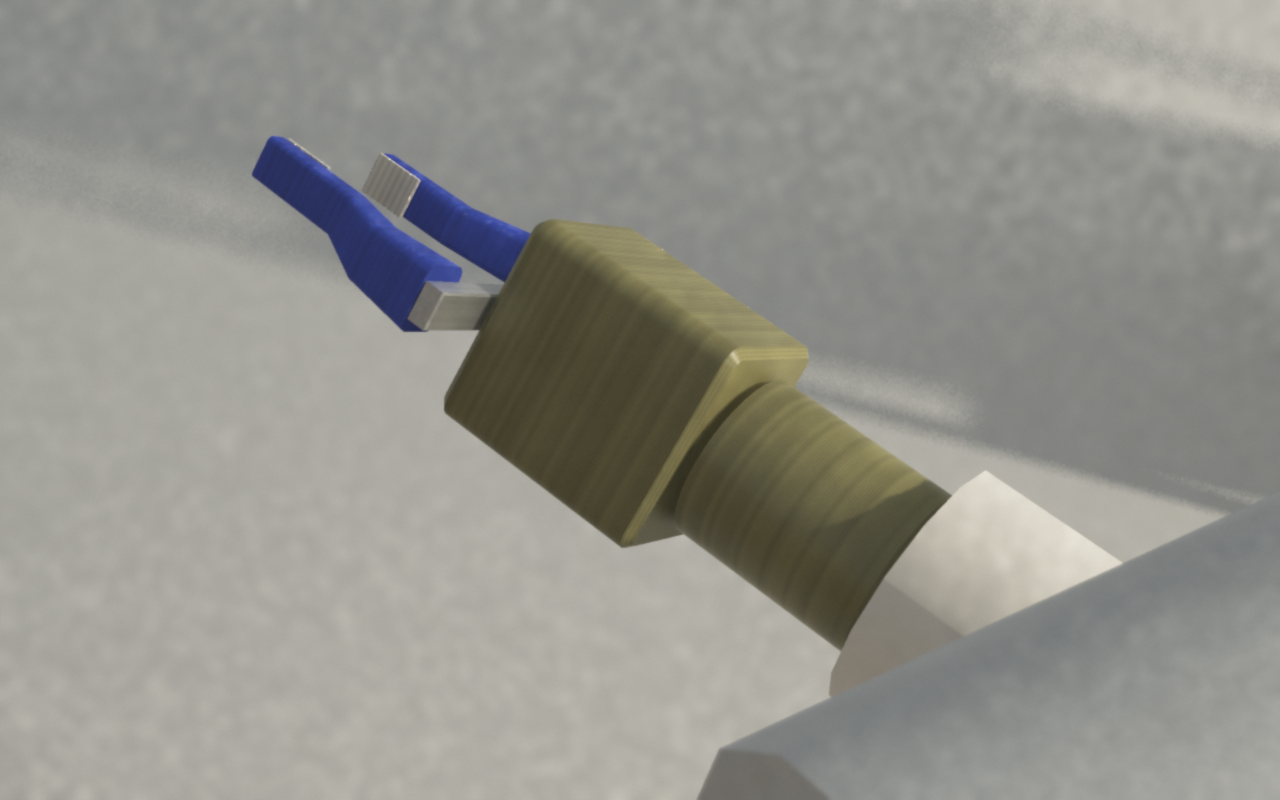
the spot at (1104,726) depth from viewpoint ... 18.2 cm
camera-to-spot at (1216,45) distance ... 108.2 cm
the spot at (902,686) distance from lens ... 20.0 cm
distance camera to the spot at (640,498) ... 40.1 cm
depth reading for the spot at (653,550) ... 79.0 cm
